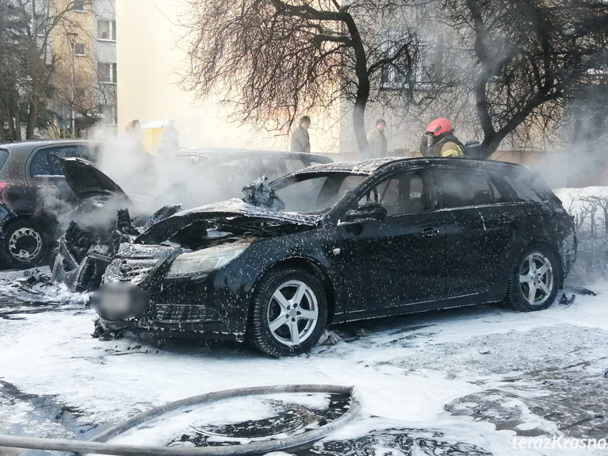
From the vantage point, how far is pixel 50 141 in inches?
464

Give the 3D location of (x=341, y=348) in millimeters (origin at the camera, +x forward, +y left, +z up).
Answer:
(6556, -288, -932)

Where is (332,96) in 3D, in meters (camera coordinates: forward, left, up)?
(14.23, -0.48, 2.21)

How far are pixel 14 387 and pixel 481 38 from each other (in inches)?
340

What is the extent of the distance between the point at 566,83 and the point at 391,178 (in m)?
5.88

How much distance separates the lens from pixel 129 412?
4895mm

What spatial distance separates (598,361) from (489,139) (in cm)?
762

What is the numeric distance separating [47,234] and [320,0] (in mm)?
5395

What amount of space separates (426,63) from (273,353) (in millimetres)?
8342

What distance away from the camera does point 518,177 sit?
26.8ft

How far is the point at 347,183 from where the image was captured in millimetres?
7183

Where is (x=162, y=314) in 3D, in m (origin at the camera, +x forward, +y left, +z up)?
(6.23, 1.04, -0.64)

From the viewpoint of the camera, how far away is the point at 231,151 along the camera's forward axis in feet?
35.3

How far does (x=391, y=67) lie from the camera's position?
13.8 m

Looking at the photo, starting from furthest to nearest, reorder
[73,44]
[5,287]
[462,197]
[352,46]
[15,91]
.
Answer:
1. [73,44]
2. [15,91]
3. [352,46]
4. [5,287]
5. [462,197]

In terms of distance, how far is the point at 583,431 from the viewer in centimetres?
445

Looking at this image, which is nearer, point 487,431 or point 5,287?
point 487,431

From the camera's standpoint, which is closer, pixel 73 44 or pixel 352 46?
pixel 352 46

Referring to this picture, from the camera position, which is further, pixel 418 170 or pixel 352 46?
pixel 352 46

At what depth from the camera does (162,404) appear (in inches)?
199

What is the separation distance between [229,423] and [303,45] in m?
8.67

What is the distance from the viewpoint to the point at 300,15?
480 inches

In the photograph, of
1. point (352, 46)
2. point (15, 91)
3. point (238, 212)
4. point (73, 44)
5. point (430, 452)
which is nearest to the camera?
point (430, 452)
